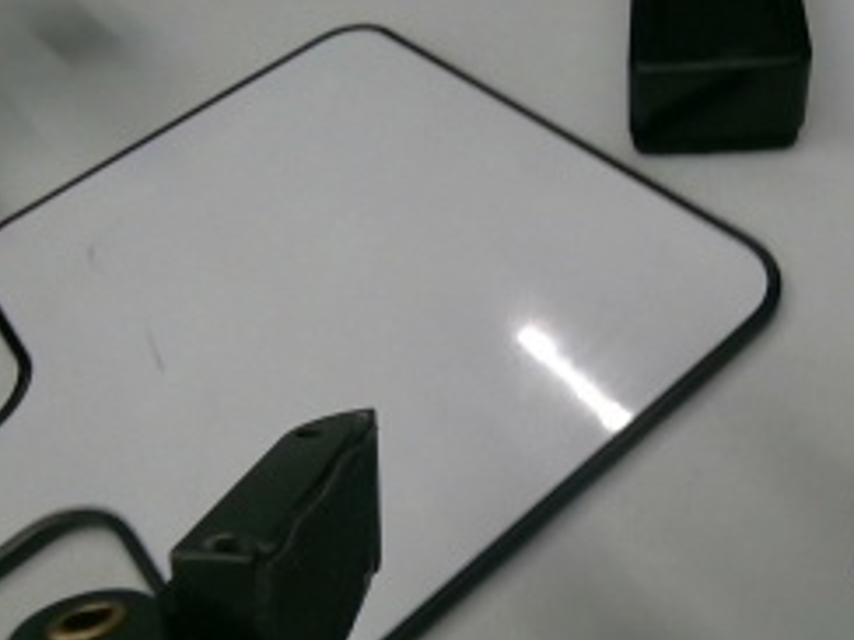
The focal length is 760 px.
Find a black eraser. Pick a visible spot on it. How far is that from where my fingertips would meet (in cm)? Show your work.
Where the fingertips would meet: pixel (604, 446), depth: about 11.2 cm
Black eraser: pixel (719, 33), depth: about 21.0 cm
Ahead = object depth - fingertip depth = 21.0 - 11.2 = 9.8 cm
Right of the fingertips: about 4.0 cm
Down from the fingertips: about -10.9 cm
Distance = sqrt(ahead^2 + right^2 + down^2) = sqrt(9.8^2 + 4.0^2 + (-10.9)^2) = 15.2 cm
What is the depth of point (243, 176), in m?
0.241
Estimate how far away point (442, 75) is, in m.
0.257
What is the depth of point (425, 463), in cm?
17.2
